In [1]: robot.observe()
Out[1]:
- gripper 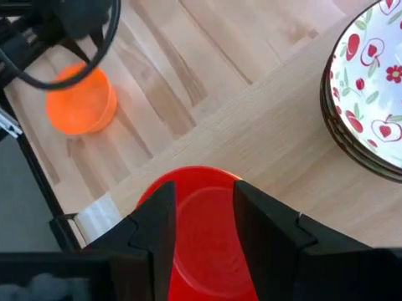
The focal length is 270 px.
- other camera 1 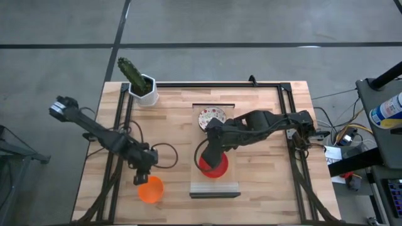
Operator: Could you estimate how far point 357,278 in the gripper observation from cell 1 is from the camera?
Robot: 45 millimetres
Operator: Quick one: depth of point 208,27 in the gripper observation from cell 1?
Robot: 442 millimetres
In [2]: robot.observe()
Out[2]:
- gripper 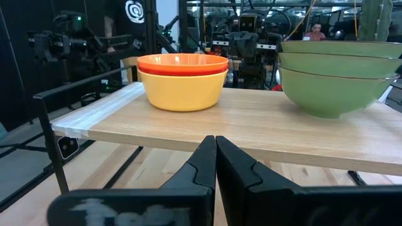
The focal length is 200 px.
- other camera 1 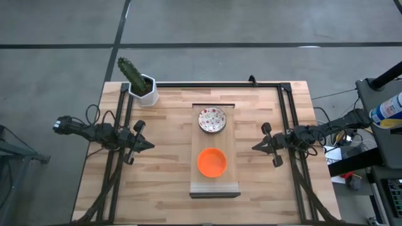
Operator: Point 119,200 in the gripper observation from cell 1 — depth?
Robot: 279 millimetres
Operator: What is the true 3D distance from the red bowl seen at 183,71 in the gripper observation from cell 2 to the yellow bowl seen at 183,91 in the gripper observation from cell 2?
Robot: 23 millimetres
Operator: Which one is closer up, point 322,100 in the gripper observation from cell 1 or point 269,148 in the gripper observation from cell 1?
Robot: point 322,100 in the gripper observation from cell 1
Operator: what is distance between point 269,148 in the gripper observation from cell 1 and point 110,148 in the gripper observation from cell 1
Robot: 291 millimetres
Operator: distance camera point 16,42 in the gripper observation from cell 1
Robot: 286 millimetres
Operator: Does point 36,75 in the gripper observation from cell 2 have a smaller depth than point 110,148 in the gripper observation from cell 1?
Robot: no
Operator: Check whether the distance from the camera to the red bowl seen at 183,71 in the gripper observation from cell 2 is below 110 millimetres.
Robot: no
